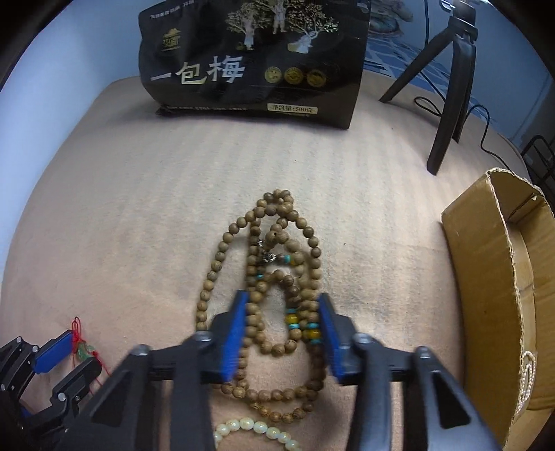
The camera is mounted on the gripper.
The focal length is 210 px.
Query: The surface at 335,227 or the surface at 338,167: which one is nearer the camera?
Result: The surface at 335,227
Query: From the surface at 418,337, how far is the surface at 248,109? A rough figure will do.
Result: Roughly 24 centimetres
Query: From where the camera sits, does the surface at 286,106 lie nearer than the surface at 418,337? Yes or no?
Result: No
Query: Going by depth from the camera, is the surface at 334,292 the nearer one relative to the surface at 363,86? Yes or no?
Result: Yes
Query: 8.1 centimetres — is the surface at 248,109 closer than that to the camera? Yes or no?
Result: No
